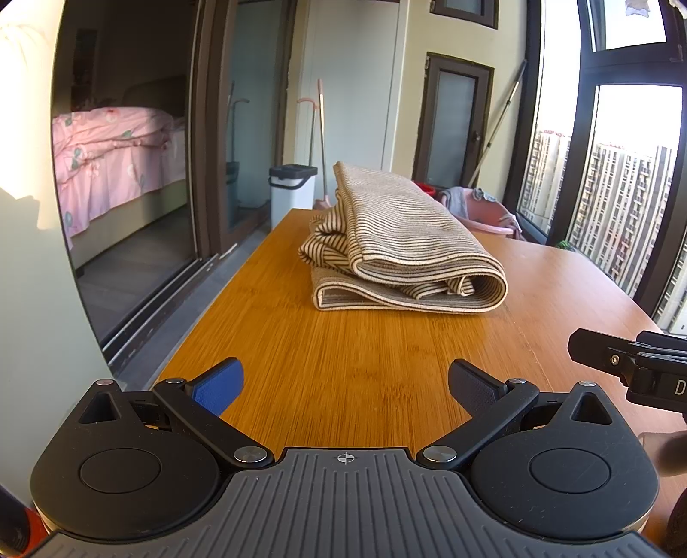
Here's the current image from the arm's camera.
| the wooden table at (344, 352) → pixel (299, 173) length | 139cm |
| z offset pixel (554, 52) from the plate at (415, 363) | not in view |
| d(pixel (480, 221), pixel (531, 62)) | 116cm |
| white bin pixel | (292, 189) |
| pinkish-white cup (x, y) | not in view |
